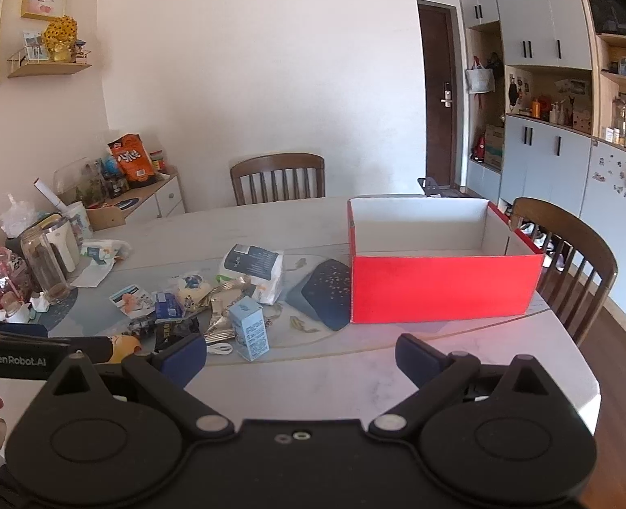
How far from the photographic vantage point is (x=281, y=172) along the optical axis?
1.462 metres

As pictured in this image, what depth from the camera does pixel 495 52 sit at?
220.0 cm

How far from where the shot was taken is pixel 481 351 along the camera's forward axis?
33.7cm

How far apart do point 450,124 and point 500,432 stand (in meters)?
3.557

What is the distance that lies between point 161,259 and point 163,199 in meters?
0.720

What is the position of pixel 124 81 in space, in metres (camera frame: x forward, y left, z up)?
(1.124, 0.945, 0.896)

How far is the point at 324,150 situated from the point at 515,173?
6.071 ft

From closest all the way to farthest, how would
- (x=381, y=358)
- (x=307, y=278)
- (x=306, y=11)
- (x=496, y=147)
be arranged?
(x=381, y=358), (x=307, y=278), (x=306, y=11), (x=496, y=147)

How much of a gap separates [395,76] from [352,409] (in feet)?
4.858

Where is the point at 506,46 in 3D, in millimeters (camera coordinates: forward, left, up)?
(1700, -1657, 1789)

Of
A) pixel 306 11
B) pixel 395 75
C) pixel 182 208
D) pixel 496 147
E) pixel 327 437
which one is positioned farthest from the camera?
pixel 496 147

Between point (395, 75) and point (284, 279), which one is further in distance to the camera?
point (395, 75)

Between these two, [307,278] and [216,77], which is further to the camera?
[216,77]

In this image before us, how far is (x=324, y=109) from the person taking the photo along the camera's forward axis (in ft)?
4.396

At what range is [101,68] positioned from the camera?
1.058m

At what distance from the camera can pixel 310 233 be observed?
0.678 metres

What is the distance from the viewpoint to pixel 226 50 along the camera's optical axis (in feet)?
3.759

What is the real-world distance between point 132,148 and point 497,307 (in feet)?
4.584

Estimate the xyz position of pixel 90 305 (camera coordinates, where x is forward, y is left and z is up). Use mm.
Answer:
(484, 452, -99)

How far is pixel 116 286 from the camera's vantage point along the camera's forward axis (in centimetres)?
54.0

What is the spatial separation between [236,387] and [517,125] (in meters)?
2.746

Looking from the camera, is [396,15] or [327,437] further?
[396,15]

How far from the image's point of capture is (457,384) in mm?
70
